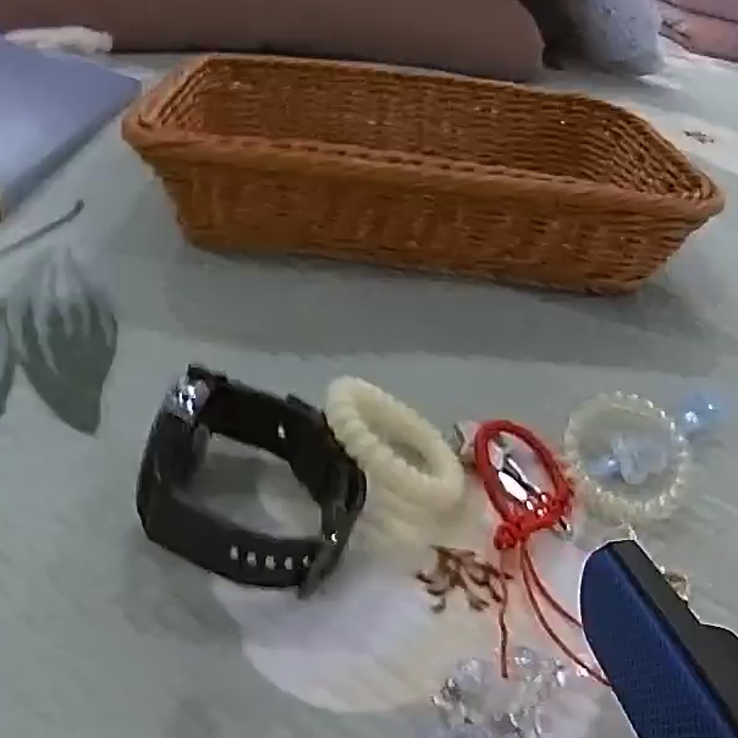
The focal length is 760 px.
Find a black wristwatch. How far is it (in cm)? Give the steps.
Location: (207, 401)
Edge pixels: (147, 447), (355, 521)
Size in the image = sqrt((355 - 147)**2 + (521 - 447)**2) = 221 px
Real size ~ 6.0 cm
Distance from the camera = focal length * real size / size in the image = 760 * 6.0 / 221 = 20.6 cm
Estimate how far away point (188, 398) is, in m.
0.21
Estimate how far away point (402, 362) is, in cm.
29.7
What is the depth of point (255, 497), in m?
0.23
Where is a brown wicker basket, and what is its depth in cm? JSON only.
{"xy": [274, 153], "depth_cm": 30.3}
